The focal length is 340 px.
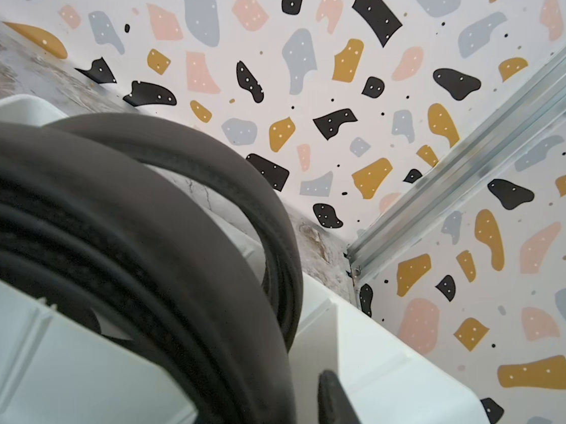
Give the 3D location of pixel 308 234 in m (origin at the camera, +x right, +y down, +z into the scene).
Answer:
(0.028, 0.023, 0.385)

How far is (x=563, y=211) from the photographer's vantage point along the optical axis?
0.303 meters

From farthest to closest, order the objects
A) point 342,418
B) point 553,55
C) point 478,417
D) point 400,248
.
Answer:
1. point 400,248
2. point 553,55
3. point 478,417
4. point 342,418

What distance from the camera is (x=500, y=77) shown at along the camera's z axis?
1.139 feet

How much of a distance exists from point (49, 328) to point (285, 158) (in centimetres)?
31.9

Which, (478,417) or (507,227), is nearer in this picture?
(478,417)

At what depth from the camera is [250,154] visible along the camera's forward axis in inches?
15.64

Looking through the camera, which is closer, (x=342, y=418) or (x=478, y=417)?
(x=342, y=418)

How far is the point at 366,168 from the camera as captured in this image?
0.410 m

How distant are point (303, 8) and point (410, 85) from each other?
0.431 feet

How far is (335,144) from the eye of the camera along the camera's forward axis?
1.283 ft

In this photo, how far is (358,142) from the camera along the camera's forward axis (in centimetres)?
38.9

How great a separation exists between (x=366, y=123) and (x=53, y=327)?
34.1 cm

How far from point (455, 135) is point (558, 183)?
4.19 inches

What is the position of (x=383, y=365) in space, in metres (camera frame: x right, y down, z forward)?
(0.063, 0.090, 0.219)

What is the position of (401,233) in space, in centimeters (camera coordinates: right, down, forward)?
(14.6, 2.4, 42.5)

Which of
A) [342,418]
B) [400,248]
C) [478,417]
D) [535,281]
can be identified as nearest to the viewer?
[342,418]

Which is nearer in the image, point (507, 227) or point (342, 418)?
point (342, 418)

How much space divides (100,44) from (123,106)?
6.3cm

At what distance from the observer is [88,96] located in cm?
29.6

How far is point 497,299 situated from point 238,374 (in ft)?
1.069

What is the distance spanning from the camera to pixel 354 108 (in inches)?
14.45

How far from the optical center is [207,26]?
322mm
